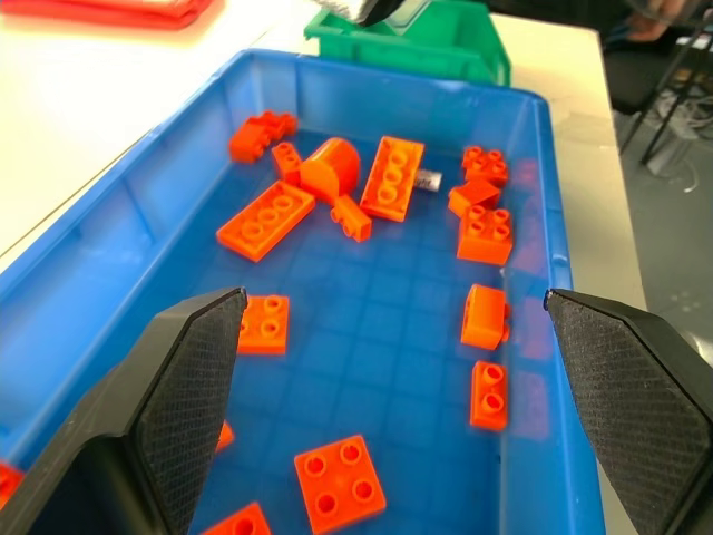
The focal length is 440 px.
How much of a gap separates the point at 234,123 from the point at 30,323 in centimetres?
19.4

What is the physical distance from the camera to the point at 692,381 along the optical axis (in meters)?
0.061

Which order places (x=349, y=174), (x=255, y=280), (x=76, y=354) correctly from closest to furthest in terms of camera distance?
1. (x=76, y=354)
2. (x=255, y=280)
3. (x=349, y=174)

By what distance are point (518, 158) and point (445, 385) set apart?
0.173 m

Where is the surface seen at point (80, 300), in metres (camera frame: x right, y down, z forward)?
(-0.127, 0.013, 0.201)

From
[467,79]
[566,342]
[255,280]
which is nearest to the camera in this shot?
[566,342]

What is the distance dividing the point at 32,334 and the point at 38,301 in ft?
0.046

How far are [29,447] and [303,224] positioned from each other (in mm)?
175

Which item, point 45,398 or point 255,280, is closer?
point 45,398

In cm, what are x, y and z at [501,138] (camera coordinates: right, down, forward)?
(11.0, -10.1, 32.8)

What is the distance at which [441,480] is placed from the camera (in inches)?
7.25

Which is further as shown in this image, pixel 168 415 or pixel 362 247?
pixel 362 247

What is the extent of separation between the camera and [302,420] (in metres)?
0.197

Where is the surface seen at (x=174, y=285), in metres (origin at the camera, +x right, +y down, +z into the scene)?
(-0.099, 0.007, 0.241)

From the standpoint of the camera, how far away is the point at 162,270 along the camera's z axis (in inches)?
9.70

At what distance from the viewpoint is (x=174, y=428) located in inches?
2.54

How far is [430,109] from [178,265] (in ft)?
0.688

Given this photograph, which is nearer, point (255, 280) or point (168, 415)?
point (168, 415)

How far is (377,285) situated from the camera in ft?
0.818

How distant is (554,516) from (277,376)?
0.127 m

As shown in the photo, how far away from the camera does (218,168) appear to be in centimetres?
30.2

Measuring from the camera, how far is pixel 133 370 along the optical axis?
0.064 meters

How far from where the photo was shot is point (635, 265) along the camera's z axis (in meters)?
0.282
